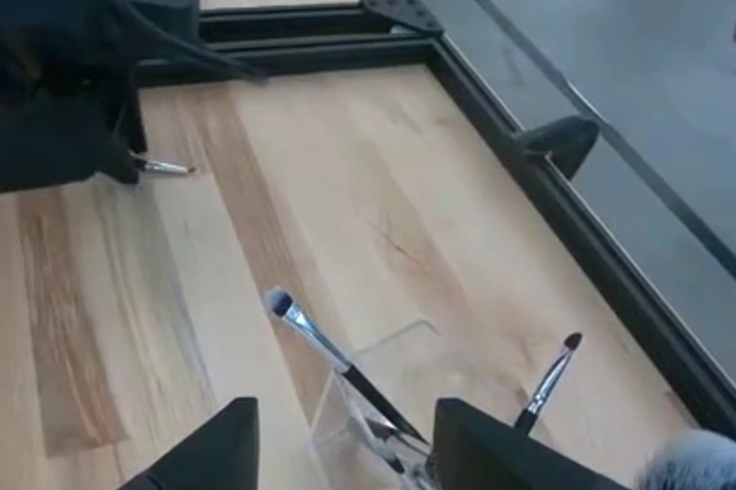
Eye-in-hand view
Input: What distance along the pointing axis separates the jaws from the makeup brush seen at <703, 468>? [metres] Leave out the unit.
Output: 0.072
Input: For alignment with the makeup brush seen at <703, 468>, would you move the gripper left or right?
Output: right
